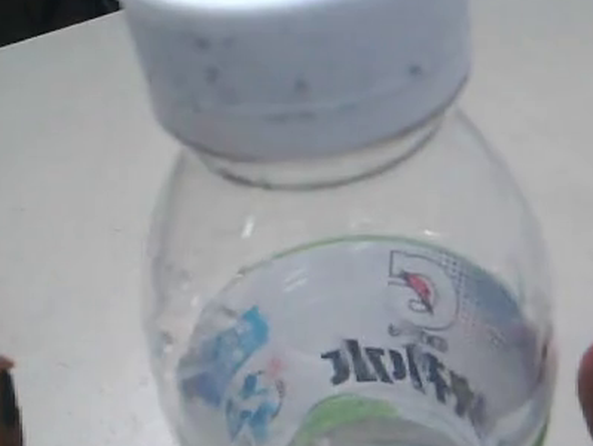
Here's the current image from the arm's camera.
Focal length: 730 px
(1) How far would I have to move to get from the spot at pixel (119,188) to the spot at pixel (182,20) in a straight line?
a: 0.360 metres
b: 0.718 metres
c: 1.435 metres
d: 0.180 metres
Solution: a
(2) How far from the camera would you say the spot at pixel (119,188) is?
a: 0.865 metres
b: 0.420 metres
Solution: b
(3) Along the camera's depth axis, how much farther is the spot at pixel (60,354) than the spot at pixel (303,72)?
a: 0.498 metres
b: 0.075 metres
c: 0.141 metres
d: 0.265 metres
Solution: d
